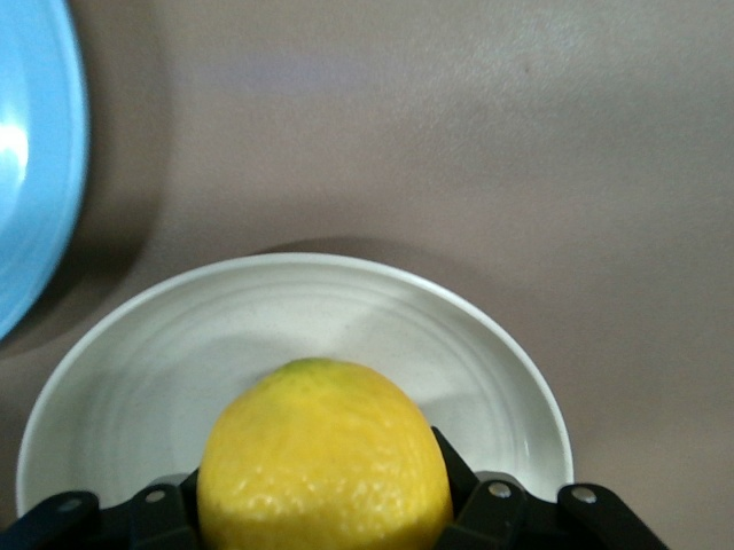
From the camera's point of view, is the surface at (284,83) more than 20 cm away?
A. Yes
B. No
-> B
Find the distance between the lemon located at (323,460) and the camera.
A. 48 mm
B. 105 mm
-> B
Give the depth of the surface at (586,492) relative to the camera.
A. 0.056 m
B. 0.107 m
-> B
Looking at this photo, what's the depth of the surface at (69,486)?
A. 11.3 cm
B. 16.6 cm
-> B
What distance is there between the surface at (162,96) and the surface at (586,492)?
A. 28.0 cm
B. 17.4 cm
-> B
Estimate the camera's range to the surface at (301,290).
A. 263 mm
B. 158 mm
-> B
